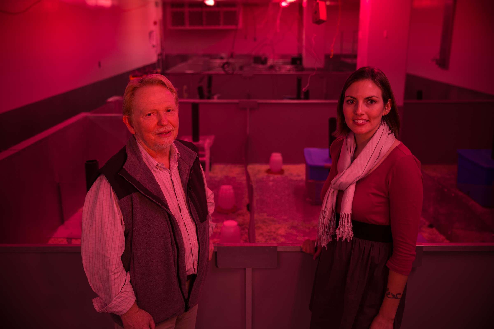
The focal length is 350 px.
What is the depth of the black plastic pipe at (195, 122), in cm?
302.9
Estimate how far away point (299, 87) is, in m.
4.680
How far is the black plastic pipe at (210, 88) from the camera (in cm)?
499.2
